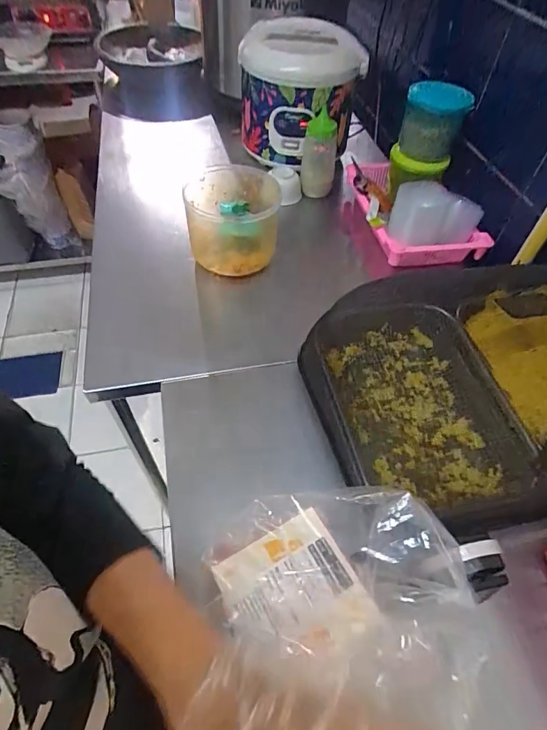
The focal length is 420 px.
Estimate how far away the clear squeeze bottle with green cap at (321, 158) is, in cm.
87.4
